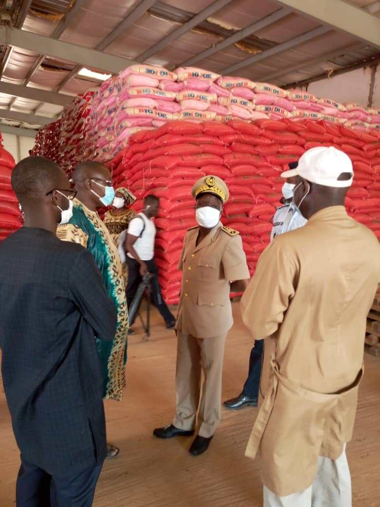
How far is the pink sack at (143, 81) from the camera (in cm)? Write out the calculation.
Edge pixels: (124, 80), (158, 81)
Physical span: about 37.0 cm
Span in pixels = sqrt((158 - 124)^2 + (81 - 80)^2) = 34 px
Focal length: about 370 px
Depth = focal length * physical span / span in pixels = 370 * 37.0 / 34 = 402.6 cm
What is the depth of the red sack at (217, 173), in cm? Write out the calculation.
Edge pixels: (200, 169), (231, 175)
Physical span: about 36.7 cm
Span in pixels = sqrt((231 - 200)^2 + (175 - 169)^2) = 32 px
Depth = focal length * physical span / span in pixels = 370 * 36.7 / 32 = 424.3 cm
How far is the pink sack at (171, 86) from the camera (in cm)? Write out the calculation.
Edge pixels: (158, 84), (181, 88)
Physical span: about 25.9 cm
Span in pixels = sqrt((181 - 158)^2 + (88 - 84)^2) = 23 px
Depth = focal length * physical span / span in pixels = 370 * 25.9 / 23 = 416.7 cm
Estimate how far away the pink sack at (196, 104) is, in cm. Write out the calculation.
Edge pixels: (179, 103), (209, 105)
Physical span: about 34.1 cm
Span in pixels = sqrt((209 - 179)^2 + (105 - 103)^2) = 30 px
Depth = focal length * physical span / span in pixels = 370 * 34.1 / 30 = 420.6 cm
